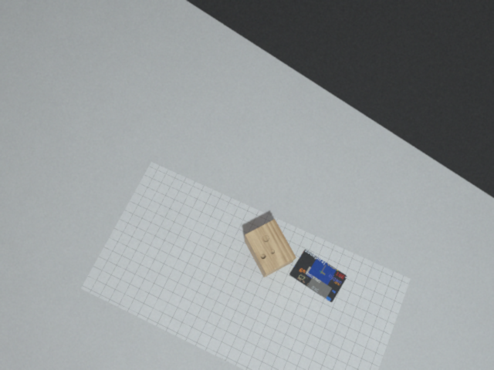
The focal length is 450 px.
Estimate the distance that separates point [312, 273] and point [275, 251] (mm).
102
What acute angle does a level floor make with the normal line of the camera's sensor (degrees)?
74
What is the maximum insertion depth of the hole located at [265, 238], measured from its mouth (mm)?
4
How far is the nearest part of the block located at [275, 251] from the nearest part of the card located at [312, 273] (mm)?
7
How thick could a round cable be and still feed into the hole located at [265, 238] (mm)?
11
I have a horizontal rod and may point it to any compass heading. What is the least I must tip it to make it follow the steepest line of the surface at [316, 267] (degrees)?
0
